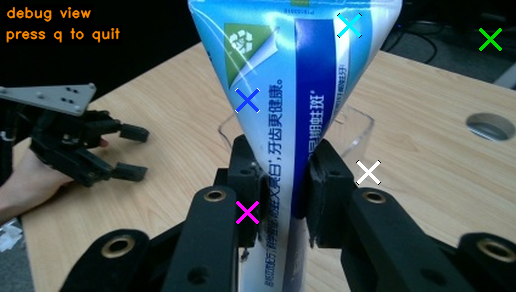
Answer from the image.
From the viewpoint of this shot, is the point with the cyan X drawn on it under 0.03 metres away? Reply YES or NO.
NO.
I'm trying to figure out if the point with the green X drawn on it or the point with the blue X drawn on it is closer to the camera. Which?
The point with the blue X drawn on it.
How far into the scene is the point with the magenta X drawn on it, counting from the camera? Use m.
0.079 metres.
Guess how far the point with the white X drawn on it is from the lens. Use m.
0.313 metres.
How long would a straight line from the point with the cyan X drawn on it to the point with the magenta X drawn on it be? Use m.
0.059 metres.
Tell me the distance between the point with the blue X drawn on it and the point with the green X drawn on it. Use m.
1.956 metres.
